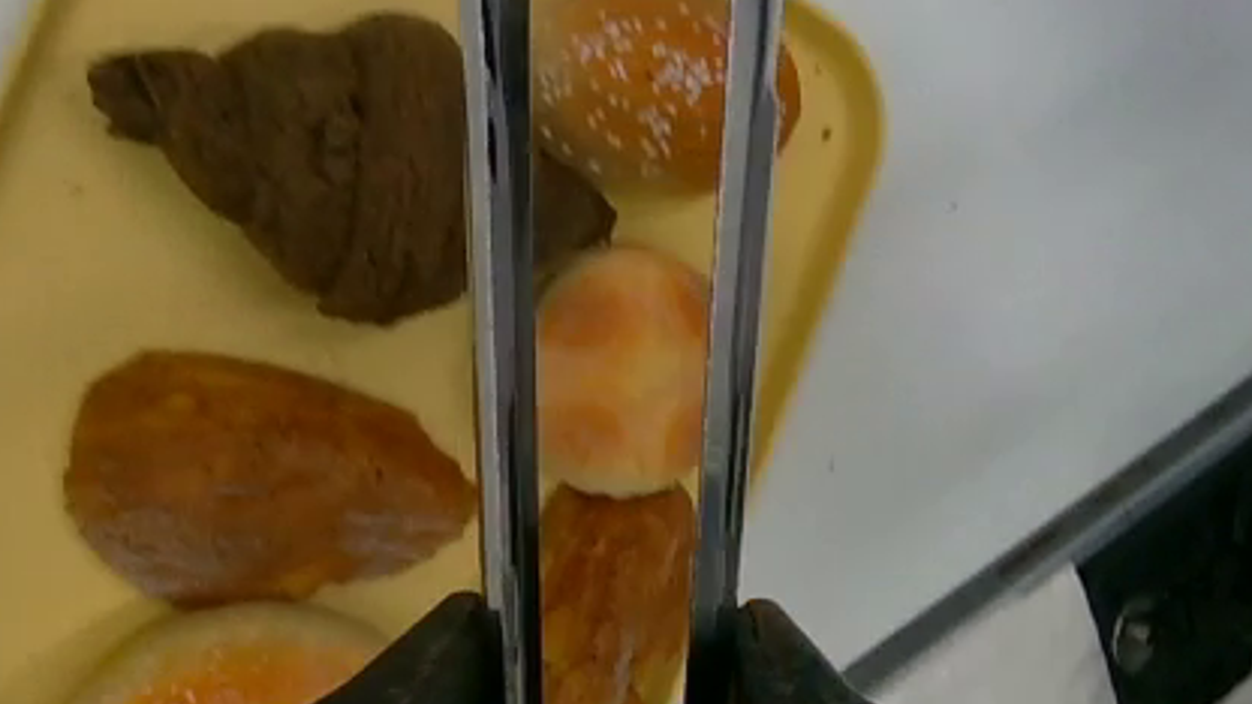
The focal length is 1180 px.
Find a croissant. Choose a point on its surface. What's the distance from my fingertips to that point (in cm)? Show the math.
Where the fingertips would meet: pixel (615, 599), depth ≈ 14.9 cm
Croissant: pixel (338, 154), depth ≈ 25.5 cm
Forward = object depth - fingertip depth = 25.5 - 14.9 = 10.6 cm
Right of the fingertips ≈ -6.4 cm
Down from the fingertips ≈ -8.5 cm
Total distance = sqrt(forward^2 + right^2 + down^2) = sqrt(10.6^2 + (-6.4)^2 + (-8.5)^2) = 15.0 cm
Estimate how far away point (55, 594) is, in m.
0.278
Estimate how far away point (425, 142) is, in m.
0.257
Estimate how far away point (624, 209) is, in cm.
33.3
